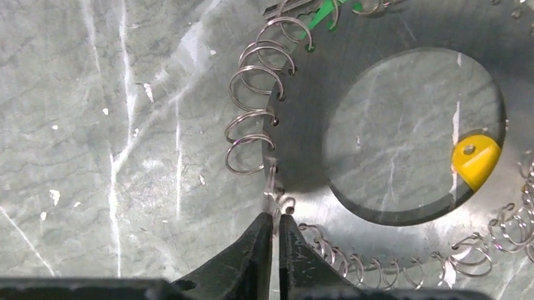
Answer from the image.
the yellow key depth along approach from the gripper tips: 3.9 cm
the yellow key left/right of gripper: right
